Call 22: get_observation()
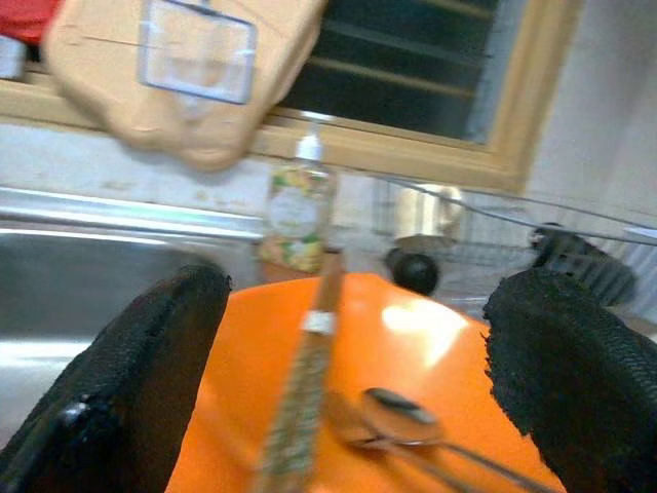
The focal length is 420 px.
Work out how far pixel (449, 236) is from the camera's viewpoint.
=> 52.6 cm
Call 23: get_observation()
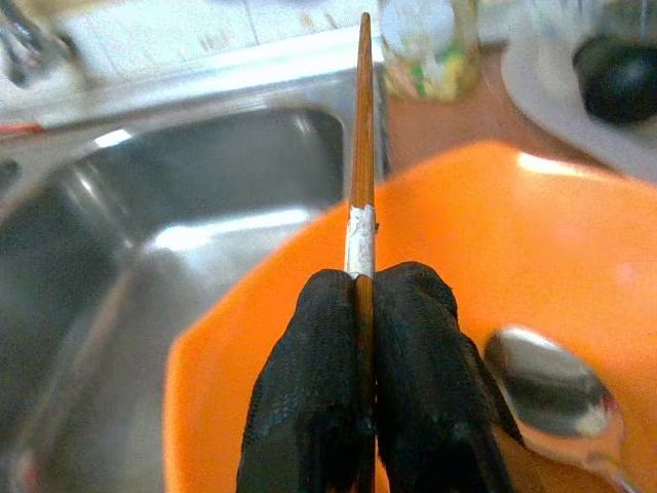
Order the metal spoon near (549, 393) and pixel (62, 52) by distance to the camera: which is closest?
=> the metal spoon near (549, 393)
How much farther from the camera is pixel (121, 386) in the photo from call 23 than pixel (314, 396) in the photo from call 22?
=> 26.0 cm
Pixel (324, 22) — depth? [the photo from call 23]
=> 44.1 cm
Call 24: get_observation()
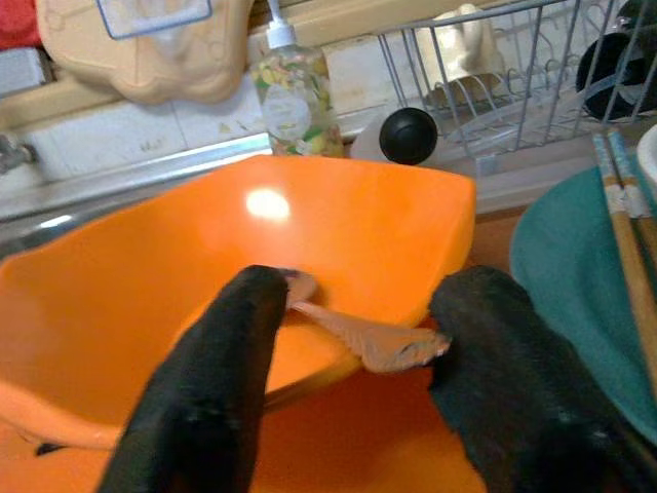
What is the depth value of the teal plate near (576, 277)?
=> 16.7 cm
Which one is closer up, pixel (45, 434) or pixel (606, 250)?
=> pixel (45, 434)
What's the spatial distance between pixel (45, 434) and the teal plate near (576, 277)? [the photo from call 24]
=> 19.1 cm
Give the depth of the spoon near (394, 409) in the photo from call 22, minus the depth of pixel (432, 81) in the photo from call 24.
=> -19.4 cm
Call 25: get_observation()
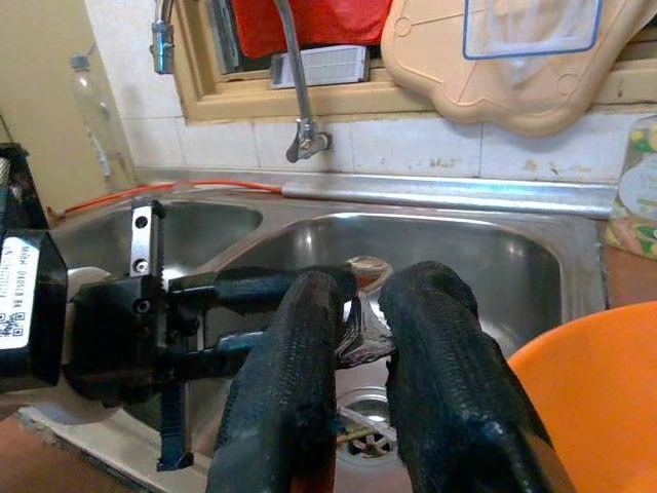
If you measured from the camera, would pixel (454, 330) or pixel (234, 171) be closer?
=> pixel (454, 330)
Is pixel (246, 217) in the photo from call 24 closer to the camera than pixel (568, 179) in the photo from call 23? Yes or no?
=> no
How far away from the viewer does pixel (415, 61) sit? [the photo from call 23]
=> 33.7 cm
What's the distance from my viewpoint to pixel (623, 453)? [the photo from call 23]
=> 13.7 cm
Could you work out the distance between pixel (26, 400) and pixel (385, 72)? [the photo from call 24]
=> 51.6 cm
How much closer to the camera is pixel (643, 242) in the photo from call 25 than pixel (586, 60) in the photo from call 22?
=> 27.1 cm
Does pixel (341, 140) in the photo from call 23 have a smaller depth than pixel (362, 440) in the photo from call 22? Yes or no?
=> no
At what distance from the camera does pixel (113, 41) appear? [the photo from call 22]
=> 49.7 cm
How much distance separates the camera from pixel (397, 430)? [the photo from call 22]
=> 21.5 cm
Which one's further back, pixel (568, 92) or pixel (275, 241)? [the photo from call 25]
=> pixel (275, 241)
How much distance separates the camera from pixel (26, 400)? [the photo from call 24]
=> 11.7 cm
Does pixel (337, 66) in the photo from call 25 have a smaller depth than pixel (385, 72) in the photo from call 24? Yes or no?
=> no
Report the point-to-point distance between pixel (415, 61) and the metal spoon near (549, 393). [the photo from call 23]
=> 27.6 cm
